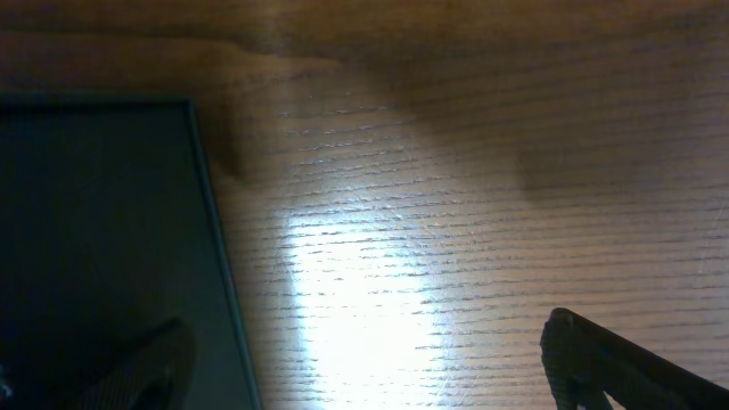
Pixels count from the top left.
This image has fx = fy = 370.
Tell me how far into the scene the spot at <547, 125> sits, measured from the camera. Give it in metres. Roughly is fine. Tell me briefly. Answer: Estimated at 0.12 m.
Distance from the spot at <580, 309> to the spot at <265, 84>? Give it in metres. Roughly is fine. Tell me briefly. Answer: Best guess: 0.14 m.
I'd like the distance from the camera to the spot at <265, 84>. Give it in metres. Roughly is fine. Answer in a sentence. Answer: It's about 0.12 m away.
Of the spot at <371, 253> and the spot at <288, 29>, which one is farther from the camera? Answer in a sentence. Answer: The spot at <371, 253> is further.
